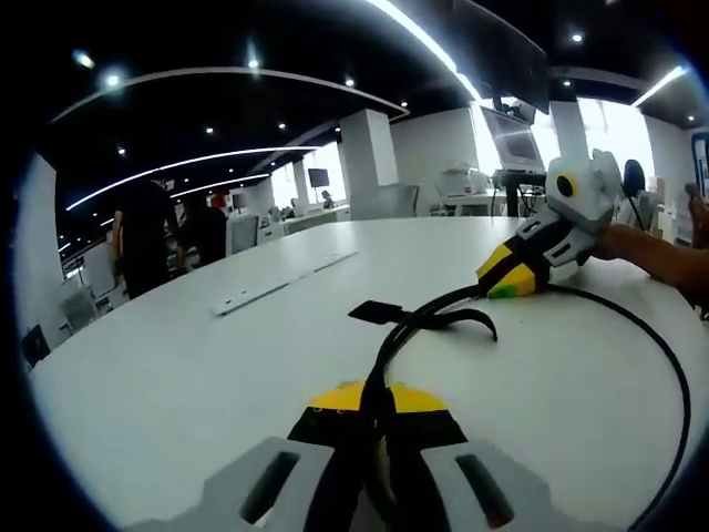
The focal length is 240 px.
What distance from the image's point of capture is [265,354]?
0.181 meters

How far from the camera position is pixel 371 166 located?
4.023m

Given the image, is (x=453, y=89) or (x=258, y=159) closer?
(x=453, y=89)

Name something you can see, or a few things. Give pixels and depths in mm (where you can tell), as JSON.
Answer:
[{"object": "round white table", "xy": [155, 366]}, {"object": "black Velcro strap", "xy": [427, 318], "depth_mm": 189}, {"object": "flat white strip", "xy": [283, 283], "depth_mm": 352}, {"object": "black charging cable", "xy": [404, 333]}]

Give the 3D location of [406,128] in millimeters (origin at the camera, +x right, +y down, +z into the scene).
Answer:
(778, -3187, 4408)

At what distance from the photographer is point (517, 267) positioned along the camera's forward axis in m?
0.192

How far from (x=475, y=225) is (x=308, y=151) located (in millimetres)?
6029

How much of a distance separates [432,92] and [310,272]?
14.864ft

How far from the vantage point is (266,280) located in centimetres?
38.1

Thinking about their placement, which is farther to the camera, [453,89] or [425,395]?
[453,89]

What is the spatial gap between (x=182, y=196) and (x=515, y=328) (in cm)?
724.0

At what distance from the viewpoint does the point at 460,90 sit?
308.4 cm

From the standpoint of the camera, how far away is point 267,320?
239 millimetres

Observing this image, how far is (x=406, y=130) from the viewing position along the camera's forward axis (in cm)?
442.6

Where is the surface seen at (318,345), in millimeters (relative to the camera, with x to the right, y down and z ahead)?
(-43, 60, 186)

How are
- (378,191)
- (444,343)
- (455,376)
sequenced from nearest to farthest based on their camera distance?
(455,376) < (444,343) < (378,191)

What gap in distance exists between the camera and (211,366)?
164 mm

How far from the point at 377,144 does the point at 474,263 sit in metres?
4.357
